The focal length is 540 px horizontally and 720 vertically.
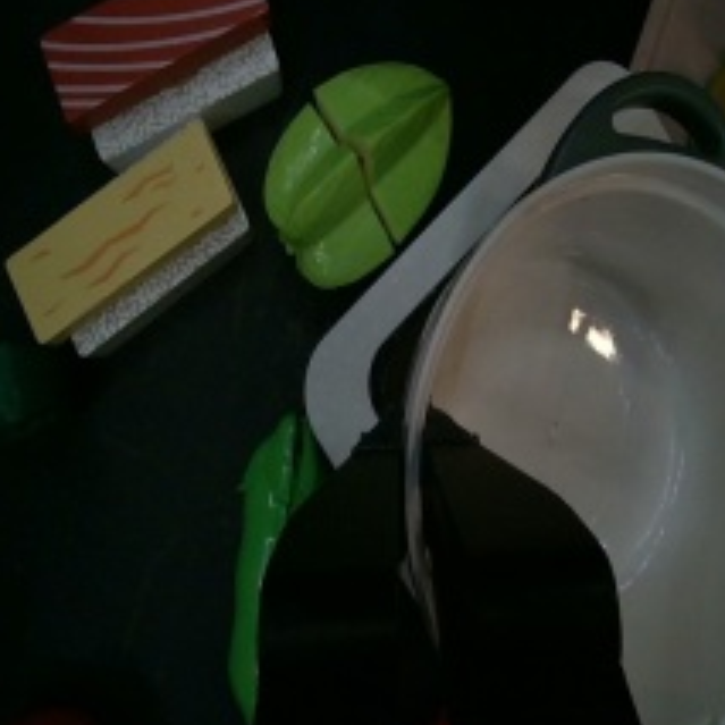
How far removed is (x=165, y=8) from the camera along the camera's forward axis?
0.199 metres

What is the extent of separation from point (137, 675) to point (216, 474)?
6.8 cm

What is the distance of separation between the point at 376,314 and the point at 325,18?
0.107 meters

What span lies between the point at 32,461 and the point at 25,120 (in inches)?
4.22

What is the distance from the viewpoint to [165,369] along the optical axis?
22.0cm

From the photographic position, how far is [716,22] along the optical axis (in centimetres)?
23.3

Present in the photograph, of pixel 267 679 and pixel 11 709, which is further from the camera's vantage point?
pixel 11 709

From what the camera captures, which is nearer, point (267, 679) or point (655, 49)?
point (267, 679)

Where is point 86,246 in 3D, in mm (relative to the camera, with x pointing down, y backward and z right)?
(-31, -192, -98)

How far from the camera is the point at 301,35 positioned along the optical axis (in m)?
0.230

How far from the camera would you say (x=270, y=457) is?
0.200 m

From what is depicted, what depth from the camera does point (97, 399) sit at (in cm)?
21.9

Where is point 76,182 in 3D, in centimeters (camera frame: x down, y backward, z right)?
(-5.7, -22.6, -12.0)

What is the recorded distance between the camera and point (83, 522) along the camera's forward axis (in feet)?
0.717

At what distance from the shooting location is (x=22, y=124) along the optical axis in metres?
0.226

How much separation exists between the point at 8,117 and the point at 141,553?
5.83 inches

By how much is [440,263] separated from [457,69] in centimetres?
7.7

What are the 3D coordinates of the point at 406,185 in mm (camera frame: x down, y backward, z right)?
(-52, -206, 17)

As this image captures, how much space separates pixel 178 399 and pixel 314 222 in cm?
8.0

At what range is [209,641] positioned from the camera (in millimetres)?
220

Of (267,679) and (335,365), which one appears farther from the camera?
(335,365)
